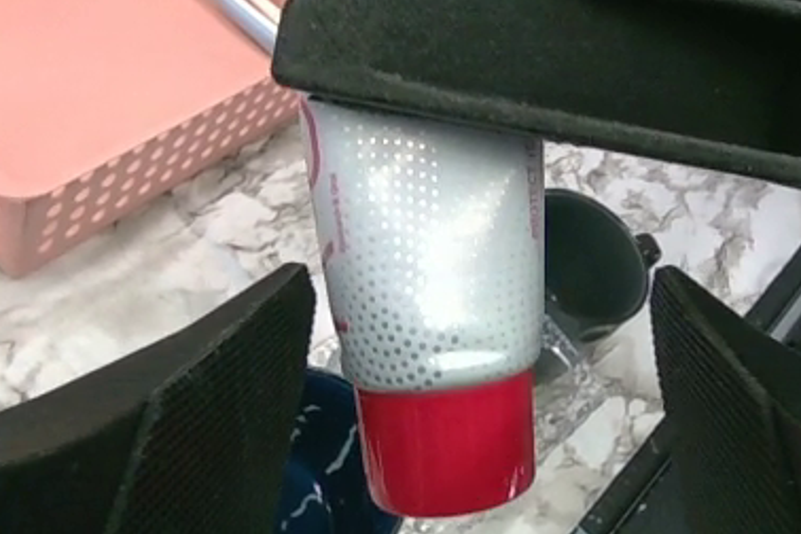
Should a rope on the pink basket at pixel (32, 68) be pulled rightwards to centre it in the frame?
yes
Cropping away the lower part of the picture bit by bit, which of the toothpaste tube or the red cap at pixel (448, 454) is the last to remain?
the toothpaste tube
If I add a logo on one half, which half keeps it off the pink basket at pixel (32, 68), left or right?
right
